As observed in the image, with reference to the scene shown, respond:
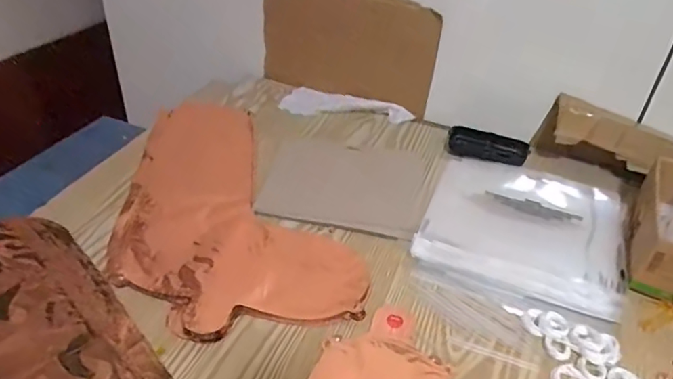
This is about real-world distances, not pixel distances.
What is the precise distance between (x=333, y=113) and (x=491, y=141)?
0.245m

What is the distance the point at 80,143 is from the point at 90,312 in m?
0.367

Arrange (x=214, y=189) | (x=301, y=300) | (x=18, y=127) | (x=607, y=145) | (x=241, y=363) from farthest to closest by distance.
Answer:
(x=18, y=127)
(x=607, y=145)
(x=214, y=189)
(x=301, y=300)
(x=241, y=363)

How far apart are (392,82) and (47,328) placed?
1.920 feet

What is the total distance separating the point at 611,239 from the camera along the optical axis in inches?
23.57

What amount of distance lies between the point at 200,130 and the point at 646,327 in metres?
0.590

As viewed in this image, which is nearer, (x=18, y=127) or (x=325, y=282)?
(x=325, y=282)

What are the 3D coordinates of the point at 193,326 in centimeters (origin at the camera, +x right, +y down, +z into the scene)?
(-12.9, 12.4, 46.3)

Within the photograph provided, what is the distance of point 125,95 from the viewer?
115.2 centimetres

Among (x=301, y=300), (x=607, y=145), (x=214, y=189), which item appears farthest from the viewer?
(x=607, y=145)

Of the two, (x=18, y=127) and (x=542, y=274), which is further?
(x=18, y=127)

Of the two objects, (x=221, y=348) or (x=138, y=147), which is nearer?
(x=221, y=348)

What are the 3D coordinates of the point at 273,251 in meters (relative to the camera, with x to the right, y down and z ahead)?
(-0.067, 0.066, 0.547)

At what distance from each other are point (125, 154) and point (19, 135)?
0.478m

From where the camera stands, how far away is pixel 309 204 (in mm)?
637

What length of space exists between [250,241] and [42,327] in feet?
0.678

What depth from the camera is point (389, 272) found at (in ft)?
1.761

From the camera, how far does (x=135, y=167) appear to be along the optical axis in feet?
2.202

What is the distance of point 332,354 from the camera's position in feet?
1.479

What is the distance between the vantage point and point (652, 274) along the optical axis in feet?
1.690

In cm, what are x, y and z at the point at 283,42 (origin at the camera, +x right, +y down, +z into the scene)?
(-9.0, -24.8, 86.5)

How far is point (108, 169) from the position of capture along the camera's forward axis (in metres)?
0.658

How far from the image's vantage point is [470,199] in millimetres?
637
